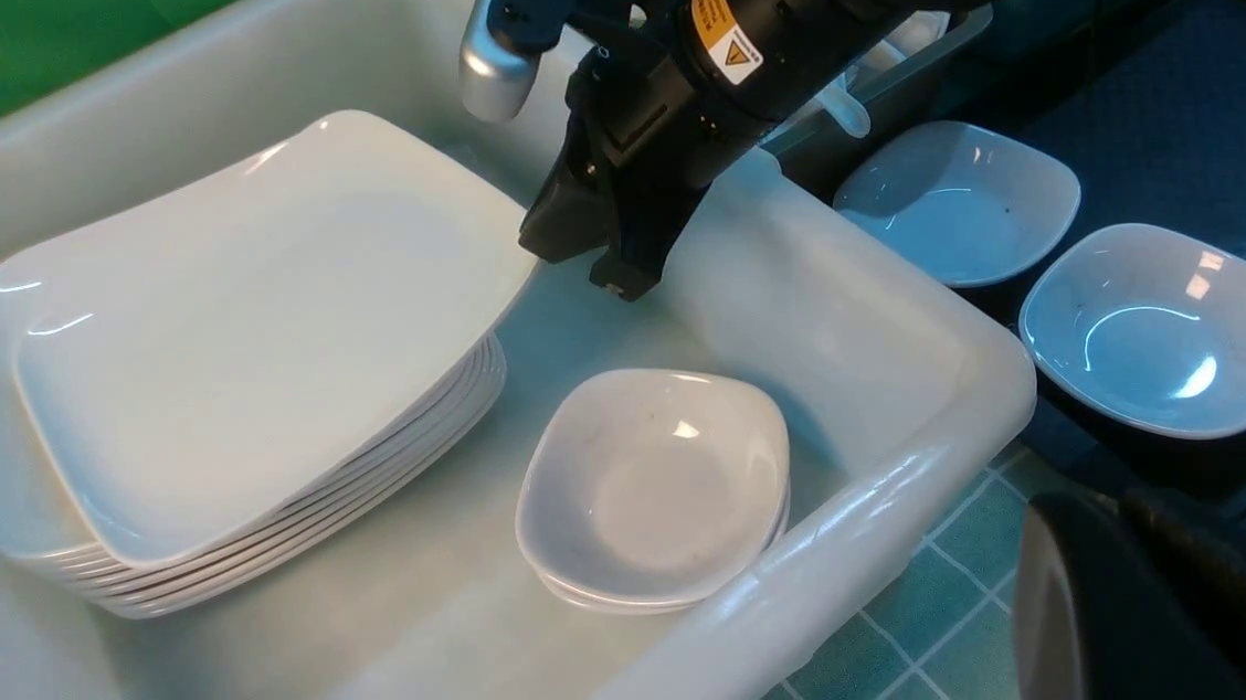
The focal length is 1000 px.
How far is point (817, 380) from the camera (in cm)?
48.5
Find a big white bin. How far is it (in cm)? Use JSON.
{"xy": [410, 613], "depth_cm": 49.5}
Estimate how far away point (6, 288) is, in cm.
55.6
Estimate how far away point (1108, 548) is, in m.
0.10
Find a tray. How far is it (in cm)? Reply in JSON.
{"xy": [1234, 138], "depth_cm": 63.3}
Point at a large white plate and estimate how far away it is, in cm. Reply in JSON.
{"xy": [252, 311], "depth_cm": 54.1}
